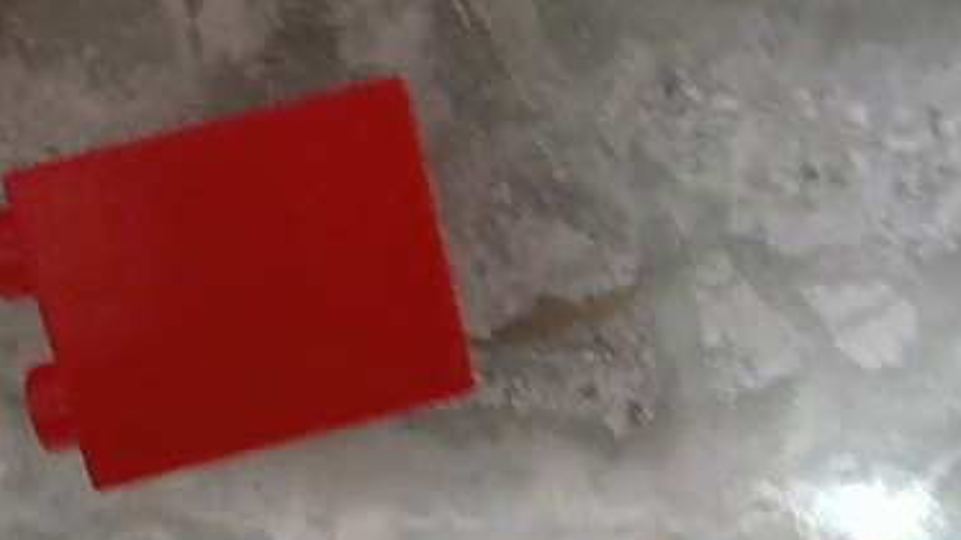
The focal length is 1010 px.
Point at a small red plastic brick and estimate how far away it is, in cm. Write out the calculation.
Pixel: (240, 281)
Opposite edges: (46, 332), (438, 235)
Apparent size = √((438 - 46)² + (332 - 235)²) = 404 px
Physical size ≈ 3.8 cm
Distance = focal length · physical size / apparent size = 1010 · 3.8 / 404 = 9.5 cm
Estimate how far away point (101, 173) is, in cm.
9.2
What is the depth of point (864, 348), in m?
0.14
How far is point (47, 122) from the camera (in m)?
0.12
